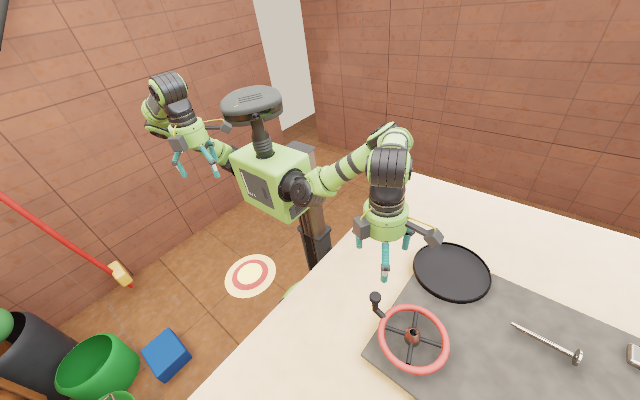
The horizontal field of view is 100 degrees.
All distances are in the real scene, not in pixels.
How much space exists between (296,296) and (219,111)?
87.68 inches

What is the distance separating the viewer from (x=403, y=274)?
2.621 feet

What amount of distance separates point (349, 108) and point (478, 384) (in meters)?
3.130

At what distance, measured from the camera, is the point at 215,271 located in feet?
7.692

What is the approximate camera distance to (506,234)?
0.866m

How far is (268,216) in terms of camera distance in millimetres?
2825

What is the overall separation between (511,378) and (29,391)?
7.576ft

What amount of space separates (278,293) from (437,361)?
1.676m

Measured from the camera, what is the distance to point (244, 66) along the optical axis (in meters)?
2.550

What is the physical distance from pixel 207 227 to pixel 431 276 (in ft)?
8.297

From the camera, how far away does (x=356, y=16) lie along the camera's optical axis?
263.7 centimetres

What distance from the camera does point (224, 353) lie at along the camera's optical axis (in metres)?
1.799

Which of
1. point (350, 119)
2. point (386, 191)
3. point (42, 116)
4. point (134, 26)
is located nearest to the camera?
point (386, 191)

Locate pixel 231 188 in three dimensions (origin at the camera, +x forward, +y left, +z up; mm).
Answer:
(2910, 955, 124)

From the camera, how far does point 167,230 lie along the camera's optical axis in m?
2.518

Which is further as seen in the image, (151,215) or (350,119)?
(350,119)

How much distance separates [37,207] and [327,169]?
2.133 meters

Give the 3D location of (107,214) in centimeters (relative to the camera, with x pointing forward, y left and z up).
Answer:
(210.0, 165.6, -11.3)

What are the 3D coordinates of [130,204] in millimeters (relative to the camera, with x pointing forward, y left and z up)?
(2201, 1548, -37)

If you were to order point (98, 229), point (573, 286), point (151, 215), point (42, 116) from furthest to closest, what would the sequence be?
point (151, 215)
point (98, 229)
point (42, 116)
point (573, 286)

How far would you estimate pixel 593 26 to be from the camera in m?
1.709

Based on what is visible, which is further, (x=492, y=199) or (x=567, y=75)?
(x=567, y=75)

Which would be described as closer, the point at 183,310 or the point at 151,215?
the point at 183,310
